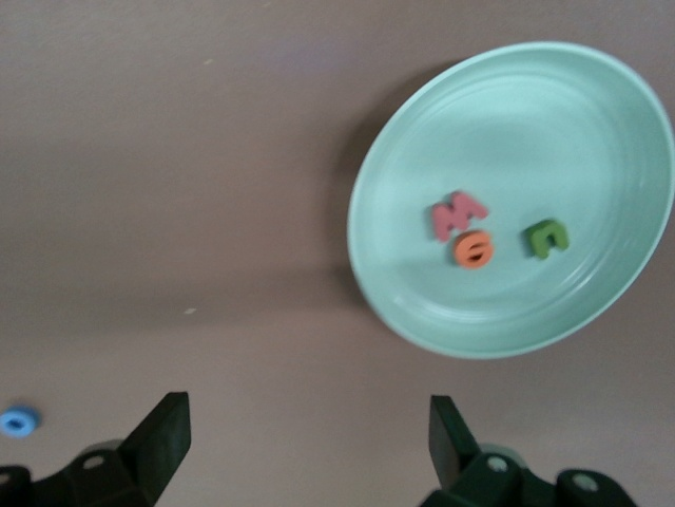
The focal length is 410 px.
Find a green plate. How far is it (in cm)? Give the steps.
Pixel: (542, 129)
Edge pixels: (387, 324), (636, 75)
Size in pixels = √((636 - 387)² + (324 - 75)²) = 352 px
Actual size ≈ 19.7 cm
Depth = focal length · actual size / size in pixels = 410 · 19.7 / 352 = 22.9 cm
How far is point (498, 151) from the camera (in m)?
0.250
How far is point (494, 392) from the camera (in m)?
0.334
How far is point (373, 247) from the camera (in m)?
0.261
